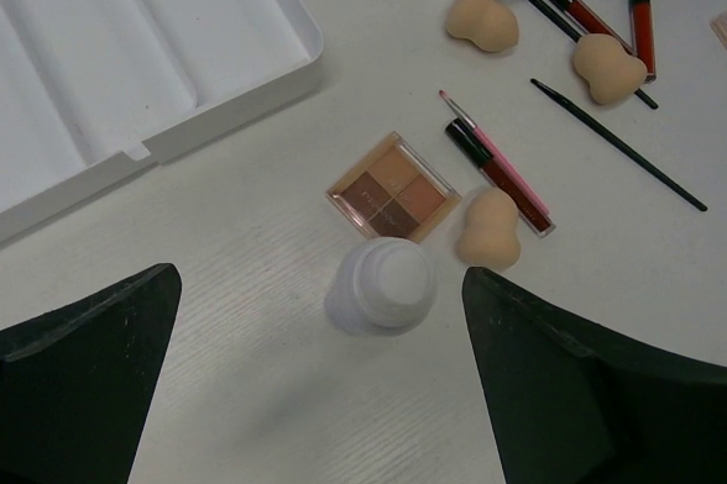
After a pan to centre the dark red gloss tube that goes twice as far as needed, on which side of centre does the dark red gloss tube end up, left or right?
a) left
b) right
a
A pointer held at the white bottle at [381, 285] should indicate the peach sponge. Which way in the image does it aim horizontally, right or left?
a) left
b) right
b
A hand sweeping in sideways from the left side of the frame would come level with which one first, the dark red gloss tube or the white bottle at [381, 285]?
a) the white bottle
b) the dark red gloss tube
a
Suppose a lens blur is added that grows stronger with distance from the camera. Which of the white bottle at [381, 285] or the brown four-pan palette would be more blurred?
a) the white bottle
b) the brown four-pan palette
b
